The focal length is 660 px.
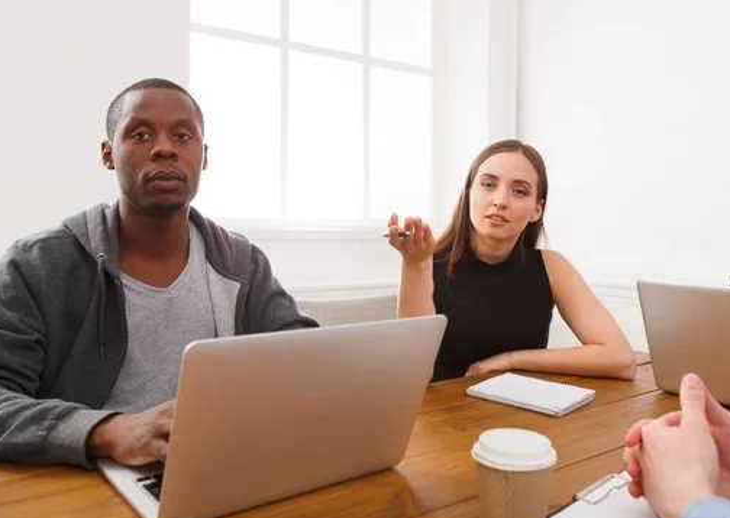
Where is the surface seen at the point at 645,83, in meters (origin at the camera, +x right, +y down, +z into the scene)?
(1.24, -0.78, 2.95)

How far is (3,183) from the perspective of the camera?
220 centimetres

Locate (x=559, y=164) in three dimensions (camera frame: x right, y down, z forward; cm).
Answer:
(96, -47, 329)

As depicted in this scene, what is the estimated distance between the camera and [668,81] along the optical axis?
2874mm

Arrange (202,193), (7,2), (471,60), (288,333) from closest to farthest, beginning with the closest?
(288,333), (7,2), (202,193), (471,60)

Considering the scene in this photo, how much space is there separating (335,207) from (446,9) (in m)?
1.24

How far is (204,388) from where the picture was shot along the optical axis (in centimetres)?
62

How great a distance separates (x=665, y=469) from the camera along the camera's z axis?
26.4 inches

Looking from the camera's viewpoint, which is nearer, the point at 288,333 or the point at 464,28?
the point at 288,333

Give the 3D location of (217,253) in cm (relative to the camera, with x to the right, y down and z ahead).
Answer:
(-32, -1, 145)

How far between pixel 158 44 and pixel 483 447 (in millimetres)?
2267

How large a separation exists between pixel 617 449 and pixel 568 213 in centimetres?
243

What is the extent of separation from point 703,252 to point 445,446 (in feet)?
7.28

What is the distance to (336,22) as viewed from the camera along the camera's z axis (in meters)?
3.31

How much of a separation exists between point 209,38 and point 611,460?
2.54 m

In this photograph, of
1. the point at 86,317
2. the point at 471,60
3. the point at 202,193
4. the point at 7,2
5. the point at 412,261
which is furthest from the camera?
the point at 471,60

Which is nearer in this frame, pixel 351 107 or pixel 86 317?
pixel 86 317

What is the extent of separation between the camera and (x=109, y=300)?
1.22 meters

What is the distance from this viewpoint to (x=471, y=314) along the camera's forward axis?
73.0 inches

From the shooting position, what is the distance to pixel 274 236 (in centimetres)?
288

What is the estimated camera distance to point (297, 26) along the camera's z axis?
3.19 m

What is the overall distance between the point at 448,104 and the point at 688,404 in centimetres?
304

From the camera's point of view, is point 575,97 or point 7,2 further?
point 575,97
